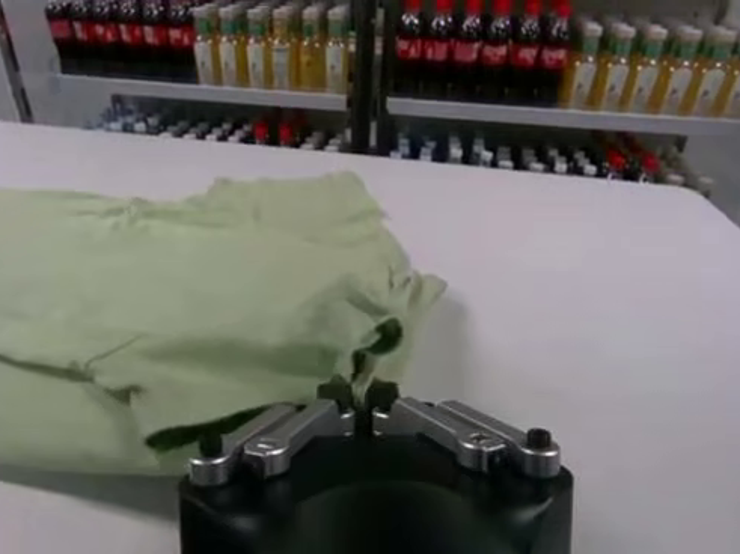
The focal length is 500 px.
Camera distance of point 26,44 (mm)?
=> around 2002 millimetres
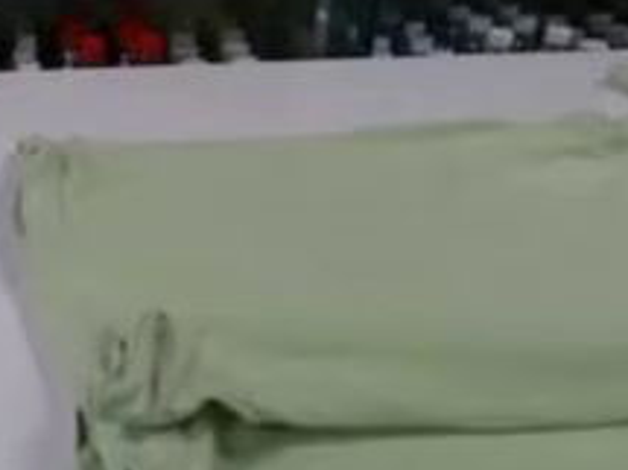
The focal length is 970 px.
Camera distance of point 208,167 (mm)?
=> around 438 millimetres
